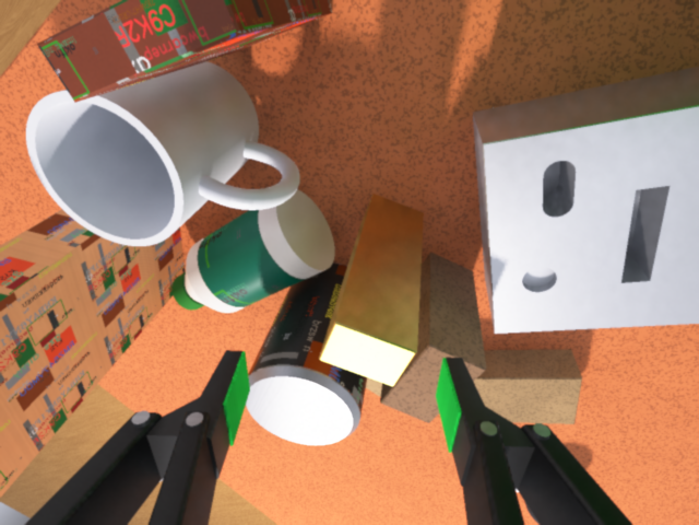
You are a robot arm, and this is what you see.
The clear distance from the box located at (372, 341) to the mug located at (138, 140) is 4.3 cm.
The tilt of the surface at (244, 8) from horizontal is 90 deg.
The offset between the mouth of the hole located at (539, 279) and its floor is 0.5 cm.
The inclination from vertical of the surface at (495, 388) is 90 deg.
